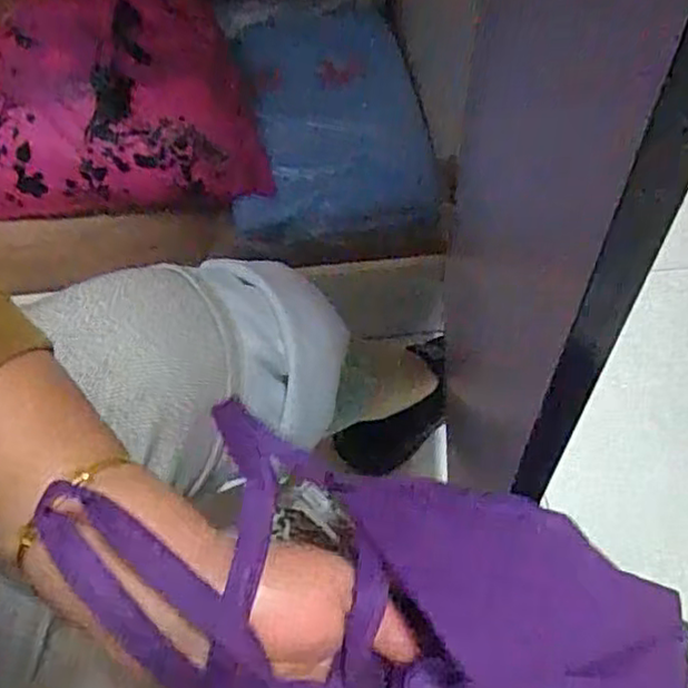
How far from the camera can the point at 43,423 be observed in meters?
0.315

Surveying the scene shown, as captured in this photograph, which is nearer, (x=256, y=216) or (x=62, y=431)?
(x=62, y=431)

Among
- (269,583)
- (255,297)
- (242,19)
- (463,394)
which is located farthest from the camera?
(242,19)

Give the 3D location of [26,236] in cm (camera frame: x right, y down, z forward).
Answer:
(-34.7, -11.7, 81.2)

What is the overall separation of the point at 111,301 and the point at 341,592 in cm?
21.6

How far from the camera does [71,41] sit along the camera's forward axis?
0.780 metres

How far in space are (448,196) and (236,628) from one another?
558 millimetres

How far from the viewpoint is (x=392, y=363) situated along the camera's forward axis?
75.1cm

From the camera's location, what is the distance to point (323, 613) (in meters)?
0.296

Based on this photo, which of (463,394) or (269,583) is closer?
(269,583)

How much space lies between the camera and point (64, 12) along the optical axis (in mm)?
798

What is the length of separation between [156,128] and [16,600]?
0.506 m

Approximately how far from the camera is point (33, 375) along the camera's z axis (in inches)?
12.79

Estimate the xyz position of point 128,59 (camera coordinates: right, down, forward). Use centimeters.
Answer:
(-22.6, -29.8, 77.8)

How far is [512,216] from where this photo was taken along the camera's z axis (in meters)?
0.749

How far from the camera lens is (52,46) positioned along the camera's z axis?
2.568 feet

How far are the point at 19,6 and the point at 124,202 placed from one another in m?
0.249

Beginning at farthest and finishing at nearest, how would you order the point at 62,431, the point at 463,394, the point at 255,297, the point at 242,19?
the point at 242,19 > the point at 463,394 > the point at 255,297 > the point at 62,431

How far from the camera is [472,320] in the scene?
87.6cm

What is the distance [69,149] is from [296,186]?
0.237 meters

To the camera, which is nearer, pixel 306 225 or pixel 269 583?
pixel 269 583

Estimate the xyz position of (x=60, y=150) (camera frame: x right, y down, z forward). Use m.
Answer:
(-0.295, -0.201, 0.773)

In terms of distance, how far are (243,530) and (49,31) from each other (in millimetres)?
704
